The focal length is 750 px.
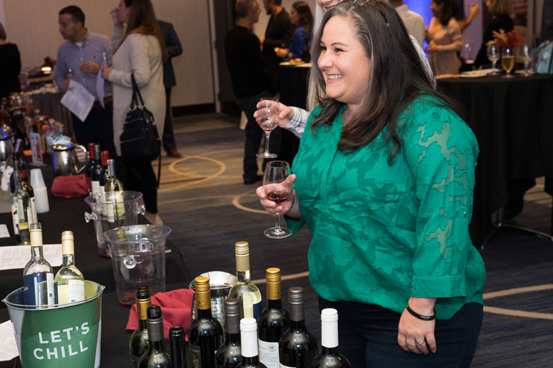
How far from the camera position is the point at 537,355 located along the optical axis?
3.48 metres

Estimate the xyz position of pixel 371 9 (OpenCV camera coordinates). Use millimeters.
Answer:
(213, -393, 1754)

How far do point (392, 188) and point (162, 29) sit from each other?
21.9 feet

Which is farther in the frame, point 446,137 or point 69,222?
point 69,222

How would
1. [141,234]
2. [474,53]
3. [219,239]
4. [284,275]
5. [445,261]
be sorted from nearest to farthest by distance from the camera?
[445,261] → [141,234] → [284,275] → [219,239] → [474,53]

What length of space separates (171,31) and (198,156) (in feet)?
5.35

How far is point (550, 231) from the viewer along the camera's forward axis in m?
5.36

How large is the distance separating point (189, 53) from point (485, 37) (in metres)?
5.66

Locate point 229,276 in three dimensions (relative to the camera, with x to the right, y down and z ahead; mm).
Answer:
(-104, 205, 1658)

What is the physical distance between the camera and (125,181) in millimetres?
5200

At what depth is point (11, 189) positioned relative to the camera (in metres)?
3.40

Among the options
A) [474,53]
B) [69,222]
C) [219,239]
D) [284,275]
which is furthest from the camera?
[474,53]

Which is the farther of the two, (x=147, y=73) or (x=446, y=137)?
(x=147, y=73)

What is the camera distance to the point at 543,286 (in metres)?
4.35

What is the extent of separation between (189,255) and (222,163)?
358cm

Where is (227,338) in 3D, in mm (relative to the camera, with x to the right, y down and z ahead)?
(-81, 257, 1236)

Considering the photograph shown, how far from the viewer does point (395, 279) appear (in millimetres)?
1737

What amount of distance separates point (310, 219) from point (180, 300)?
0.40 meters

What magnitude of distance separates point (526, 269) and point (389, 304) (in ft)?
10.3

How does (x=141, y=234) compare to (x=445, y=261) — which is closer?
(x=445, y=261)

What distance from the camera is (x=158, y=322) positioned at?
1185 millimetres

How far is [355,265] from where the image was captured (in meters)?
1.79

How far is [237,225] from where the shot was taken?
5.82 metres
